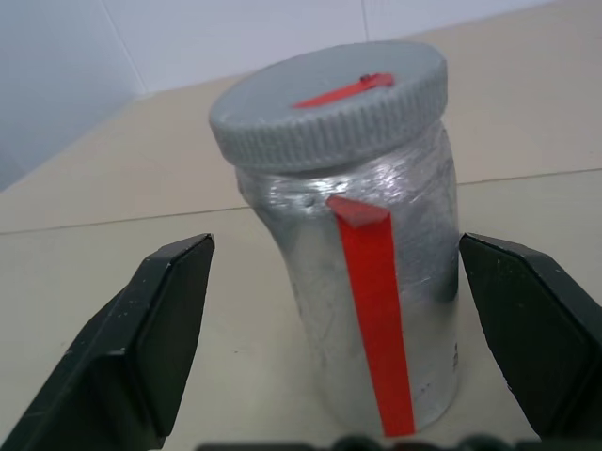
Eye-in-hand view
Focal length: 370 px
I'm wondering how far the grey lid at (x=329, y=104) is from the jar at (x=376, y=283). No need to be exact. 4 cm.
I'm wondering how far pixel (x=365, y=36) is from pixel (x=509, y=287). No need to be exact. 54 cm.
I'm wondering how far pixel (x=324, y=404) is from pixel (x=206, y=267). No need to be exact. 6 cm.
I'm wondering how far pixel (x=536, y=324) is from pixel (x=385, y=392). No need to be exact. 4 cm.
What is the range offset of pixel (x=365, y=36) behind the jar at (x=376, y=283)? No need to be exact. 45 cm.
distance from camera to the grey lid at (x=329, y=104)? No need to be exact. 6 cm.
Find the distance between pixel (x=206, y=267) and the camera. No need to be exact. 9 cm.
